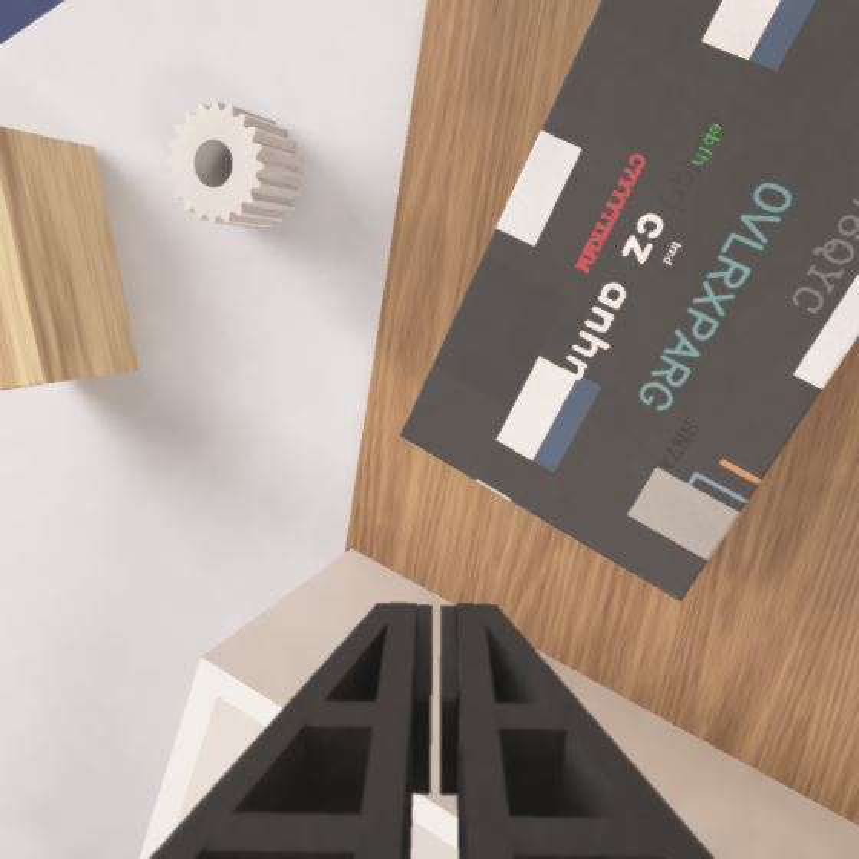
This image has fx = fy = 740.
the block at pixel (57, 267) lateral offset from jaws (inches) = left by 4.9
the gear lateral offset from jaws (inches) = left by 2.1
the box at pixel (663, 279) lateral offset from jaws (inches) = right by 1.9
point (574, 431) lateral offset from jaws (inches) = right by 1.3
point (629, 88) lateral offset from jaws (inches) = right by 1.6
